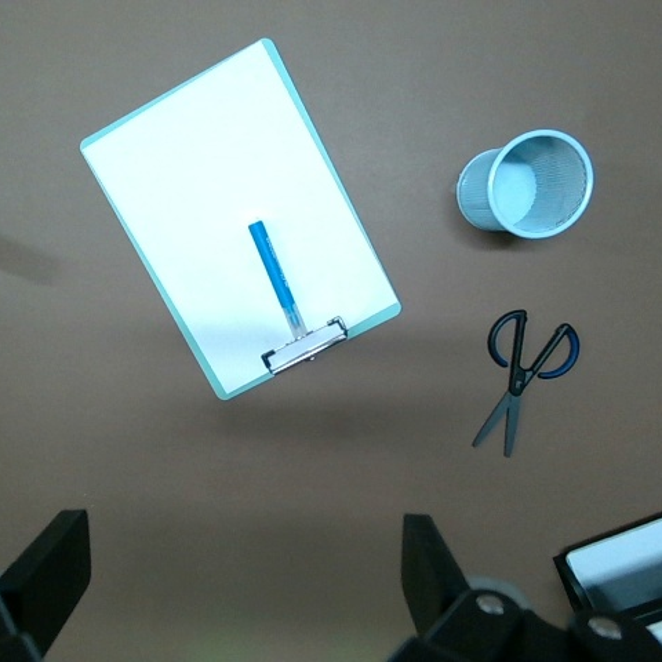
The clipboard located at 195,166 is approximately 22 cm in width.
The z-distance from the camera to the blue marker located at 272,275 is 55 cm.
Straight-line distance, the blue marker located at 272,275 to the clipboard located at 195,166: 14 cm.
